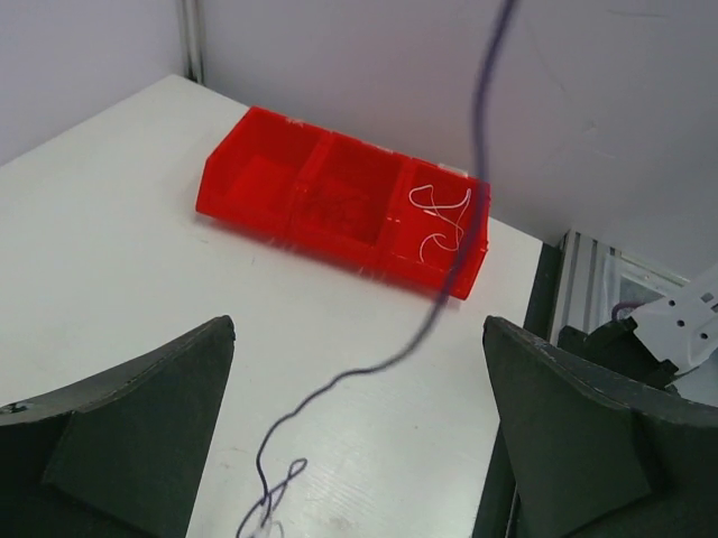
Prompt: Please, the length of the red tray at x=387, y=213 in cm? No need to be exact.
Response: 36

